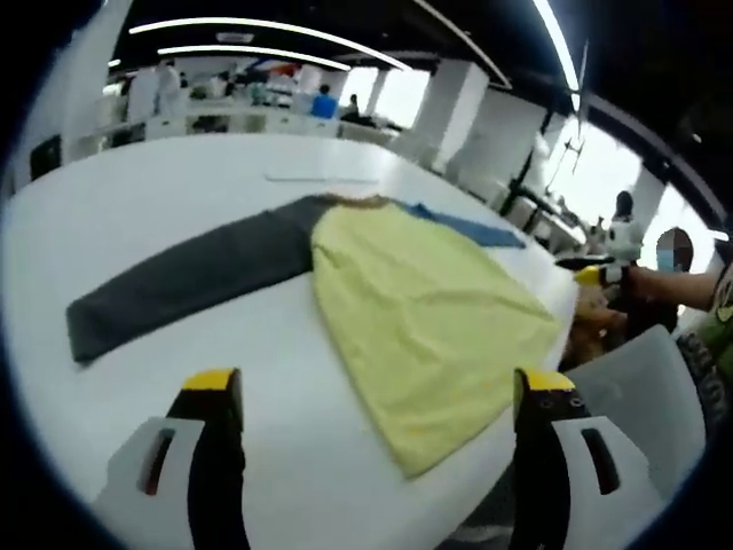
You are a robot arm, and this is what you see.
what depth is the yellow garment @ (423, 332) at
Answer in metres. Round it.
Depth: 0.24 metres.
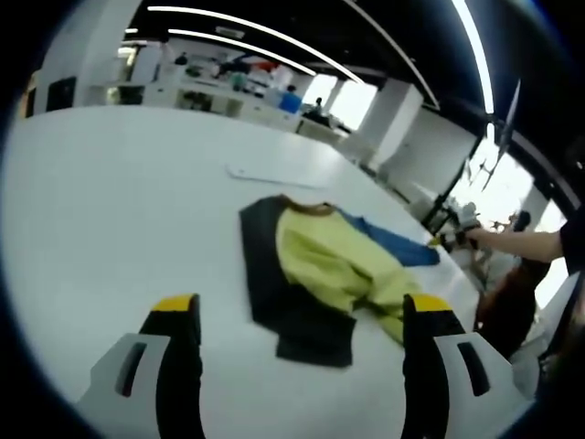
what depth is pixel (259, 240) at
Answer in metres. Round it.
Depth: 0.26 metres.
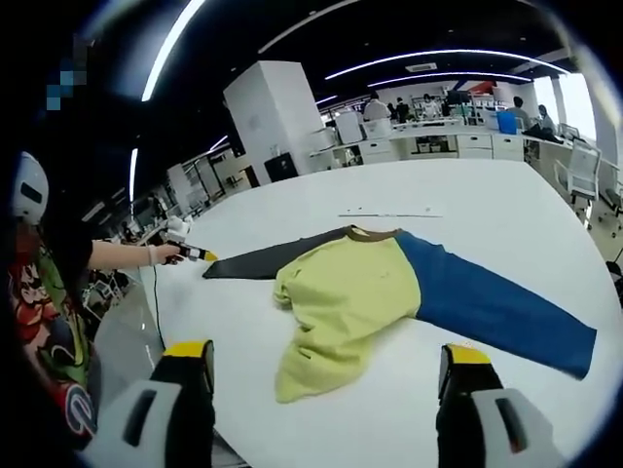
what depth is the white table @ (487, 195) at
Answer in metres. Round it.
Depth: 0.42 metres.
